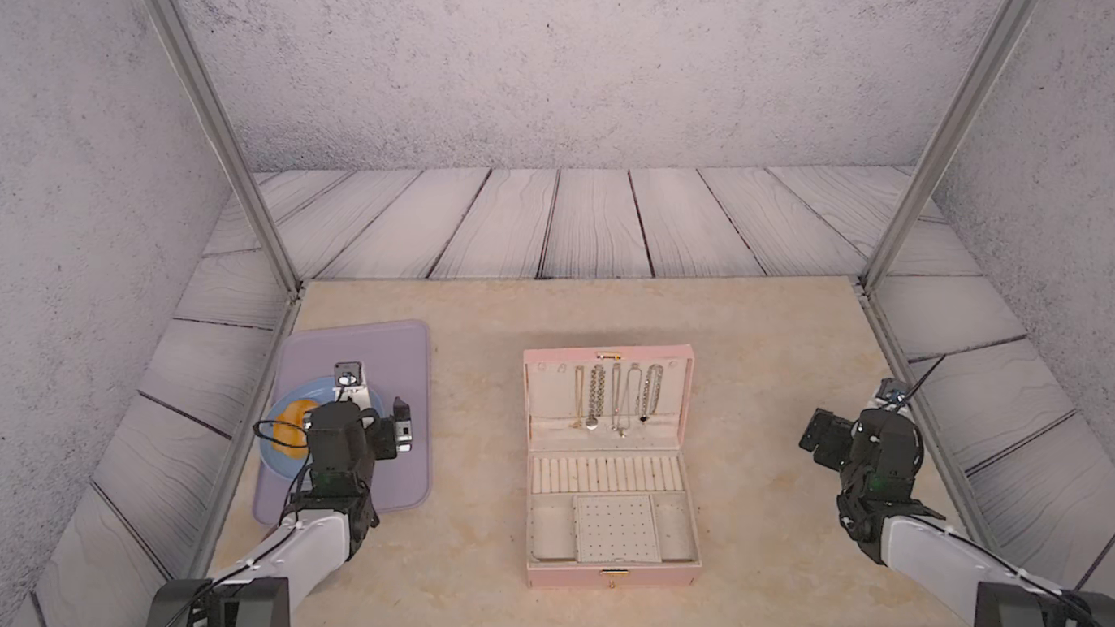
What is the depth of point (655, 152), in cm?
105.2
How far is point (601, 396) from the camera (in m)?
0.87
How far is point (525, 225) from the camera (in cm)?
116.5
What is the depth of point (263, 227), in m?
1.14
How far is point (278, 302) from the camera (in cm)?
125.4
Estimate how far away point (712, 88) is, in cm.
97.1
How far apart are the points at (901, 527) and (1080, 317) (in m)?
0.42
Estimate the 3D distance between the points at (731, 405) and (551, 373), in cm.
38.6
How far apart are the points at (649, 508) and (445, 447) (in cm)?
34.6
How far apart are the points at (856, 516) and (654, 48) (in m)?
0.70
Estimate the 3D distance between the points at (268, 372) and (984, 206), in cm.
125.8
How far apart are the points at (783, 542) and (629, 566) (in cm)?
25.1
